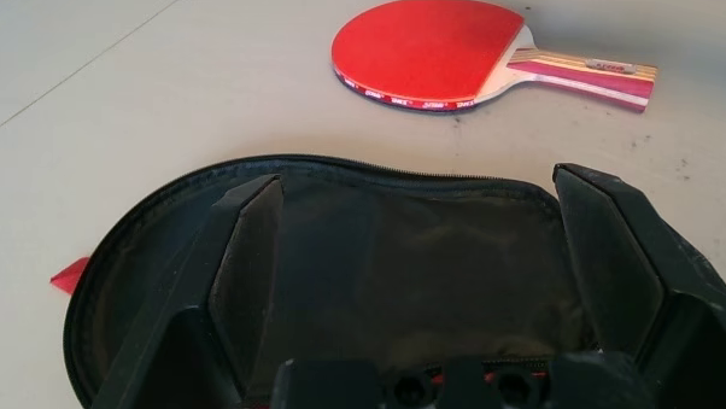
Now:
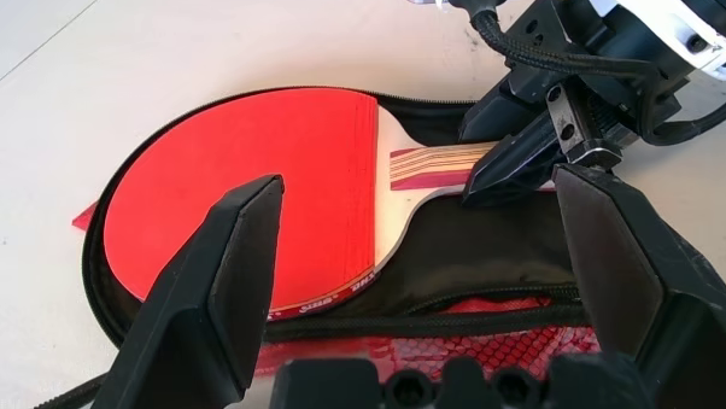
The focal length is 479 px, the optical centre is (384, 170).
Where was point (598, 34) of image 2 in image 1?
moved
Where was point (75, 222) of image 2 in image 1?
[55, 281]
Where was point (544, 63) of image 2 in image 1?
moved
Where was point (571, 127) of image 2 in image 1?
moved
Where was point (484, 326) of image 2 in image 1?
hidden
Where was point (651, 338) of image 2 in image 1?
on the gripper
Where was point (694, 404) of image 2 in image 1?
on the gripper
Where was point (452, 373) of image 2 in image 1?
on the gripper
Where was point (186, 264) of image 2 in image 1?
on the gripper
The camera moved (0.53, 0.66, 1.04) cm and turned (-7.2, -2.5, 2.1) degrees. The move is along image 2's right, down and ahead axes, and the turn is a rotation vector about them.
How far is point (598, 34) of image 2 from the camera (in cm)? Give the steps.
Match in image 1: it moved, so can't triangulate
Depth by eye: about 18.8 cm
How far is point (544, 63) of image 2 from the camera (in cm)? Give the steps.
Match in image 1: it moved, so can't triangulate
Depth by eye: about 16.5 cm
